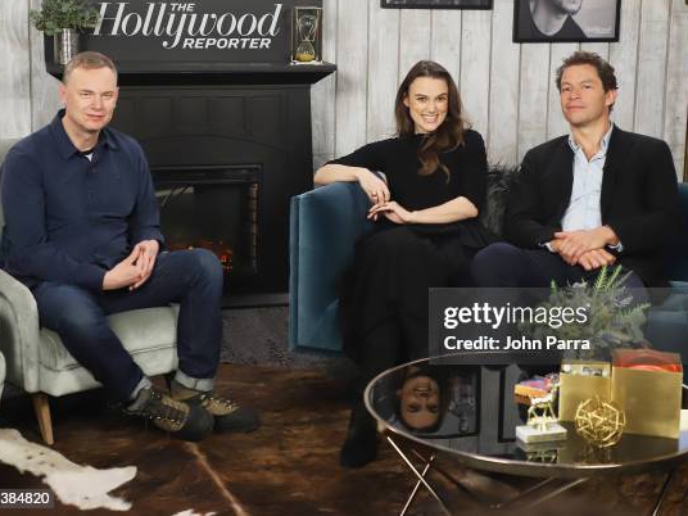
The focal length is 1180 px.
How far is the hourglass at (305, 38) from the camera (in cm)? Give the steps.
Edge pixels: (307, 6), (306, 63)
Real size ~ 22.9 cm
Apparent size = sqrt((307 - 306)**2 + (63 - 6)**2) = 57 px
Distance = focal length * real size / apparent size = 1180 * 22.9 / 57 = 474.1 cm
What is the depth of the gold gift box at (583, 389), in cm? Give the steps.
Edge pixels: (572, 361), (572, 422)
Real size ~ 12.9 cm
Apparent size = 422 - 361 = 61 px
Distance = focal length * real size / apparent size = 1180 * 12.9 / 61 = 249.5 cm
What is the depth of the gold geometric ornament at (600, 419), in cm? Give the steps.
Edge pixels: (599, 397), (599, 448)
Real size ~ 10.3 cm
Apparent size = 448 - 397 = 51 px
Distance = focal length * real size / apparent size = 1180 * 10.3 / 51 = 238.3 cm
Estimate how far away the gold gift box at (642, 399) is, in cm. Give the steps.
Edge pixels: (648, 349), (648, 436)
Real size ~ 18.2 cm
Apparent size = 436 - 349 = 87 px
Distance = focal length * real size / apparent size = 1180 * 18.2 / 87 = 246.9 cm
